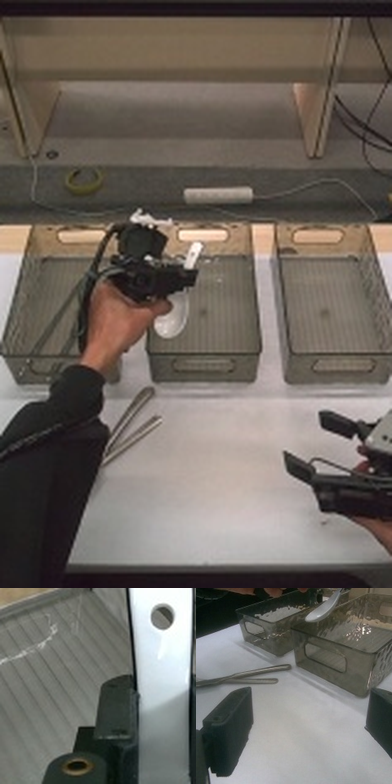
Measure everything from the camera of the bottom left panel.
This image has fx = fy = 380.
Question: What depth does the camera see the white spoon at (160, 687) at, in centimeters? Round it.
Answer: Approx. 9 cm.

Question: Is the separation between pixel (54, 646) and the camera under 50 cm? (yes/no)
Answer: Yes.

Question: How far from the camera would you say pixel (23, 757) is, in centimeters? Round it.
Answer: Approx. 23 cm.

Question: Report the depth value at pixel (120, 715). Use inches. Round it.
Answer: Approx. 3 in.

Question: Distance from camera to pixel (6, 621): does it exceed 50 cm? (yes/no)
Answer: No.

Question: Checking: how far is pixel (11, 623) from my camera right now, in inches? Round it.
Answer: Approx. 11 in.

